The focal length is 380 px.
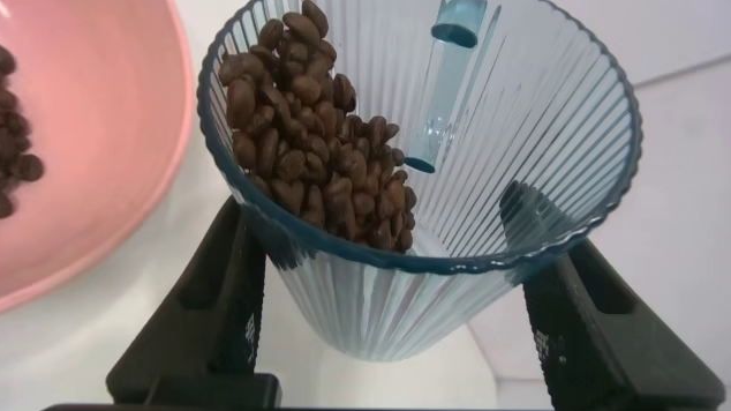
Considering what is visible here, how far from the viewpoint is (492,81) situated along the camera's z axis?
12.3 centimetres

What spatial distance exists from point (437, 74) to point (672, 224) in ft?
1.126

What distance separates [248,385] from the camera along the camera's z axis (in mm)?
61

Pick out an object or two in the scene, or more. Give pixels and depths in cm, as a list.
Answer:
- bowl [99,172]: 12.1 cm
- cup [515,149]: 12.2 cm

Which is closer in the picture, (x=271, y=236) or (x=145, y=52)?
(x=271, y=236)

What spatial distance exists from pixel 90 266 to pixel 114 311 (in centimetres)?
8.0

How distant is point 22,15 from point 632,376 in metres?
0.202

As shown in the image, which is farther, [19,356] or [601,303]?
[19,356]

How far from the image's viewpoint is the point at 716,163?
30.0 cm

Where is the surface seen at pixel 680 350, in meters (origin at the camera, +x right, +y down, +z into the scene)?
(0.059, 0.027, 0.069)

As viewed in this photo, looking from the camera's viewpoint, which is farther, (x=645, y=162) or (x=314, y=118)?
(x=645, y=162)

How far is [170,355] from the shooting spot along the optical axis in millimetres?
67

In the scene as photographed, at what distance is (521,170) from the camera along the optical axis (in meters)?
0.120

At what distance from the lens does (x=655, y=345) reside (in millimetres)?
70

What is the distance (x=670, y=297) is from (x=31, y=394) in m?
0.522

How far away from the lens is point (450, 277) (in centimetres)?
6.1

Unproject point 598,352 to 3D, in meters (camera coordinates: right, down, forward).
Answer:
(0.045, 0.028, 0.071)

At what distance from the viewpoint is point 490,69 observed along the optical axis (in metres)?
0.122
